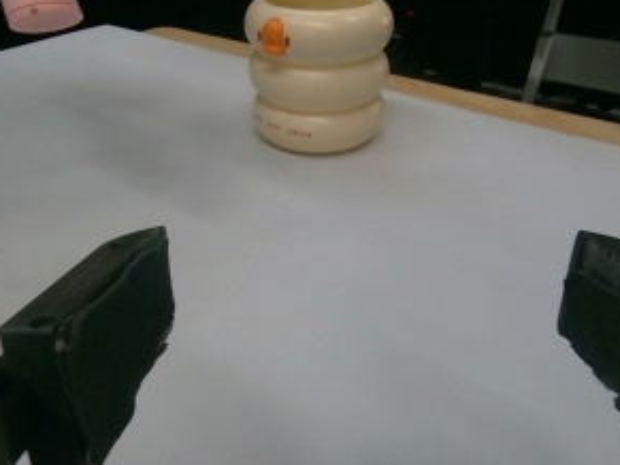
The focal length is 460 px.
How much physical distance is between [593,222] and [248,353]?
216 mm

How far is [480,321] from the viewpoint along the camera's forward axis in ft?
0.704

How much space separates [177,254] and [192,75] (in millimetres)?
285

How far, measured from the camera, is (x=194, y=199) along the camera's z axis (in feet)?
0.973

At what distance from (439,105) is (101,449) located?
1.326 ft

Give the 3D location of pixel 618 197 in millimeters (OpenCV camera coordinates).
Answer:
(200, -23, 293)

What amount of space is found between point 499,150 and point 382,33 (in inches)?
4.93

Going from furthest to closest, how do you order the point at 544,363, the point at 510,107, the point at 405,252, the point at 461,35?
the point at 461,35 → the point at 510,107 → the point at 405,252 → the point at 544,363

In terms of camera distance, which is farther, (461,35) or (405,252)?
(461,35)

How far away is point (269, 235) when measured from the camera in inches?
10.52

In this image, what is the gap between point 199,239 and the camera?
0.264m

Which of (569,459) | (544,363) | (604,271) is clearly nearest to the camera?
(604,271)

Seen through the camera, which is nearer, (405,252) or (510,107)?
(405,252)

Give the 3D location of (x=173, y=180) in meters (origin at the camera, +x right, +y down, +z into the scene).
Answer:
(-0.092, -0.035, 0.315)

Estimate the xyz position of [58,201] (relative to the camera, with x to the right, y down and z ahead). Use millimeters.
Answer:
(-160, -20, 296)

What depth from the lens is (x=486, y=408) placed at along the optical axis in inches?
7.08

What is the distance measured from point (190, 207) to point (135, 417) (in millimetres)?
140

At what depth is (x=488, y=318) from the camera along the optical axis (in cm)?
21.5

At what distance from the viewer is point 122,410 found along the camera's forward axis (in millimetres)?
75

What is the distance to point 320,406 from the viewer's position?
0.182 meters

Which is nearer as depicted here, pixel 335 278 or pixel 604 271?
pixel 604 271

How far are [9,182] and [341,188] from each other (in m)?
0.224

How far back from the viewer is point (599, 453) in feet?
0.540
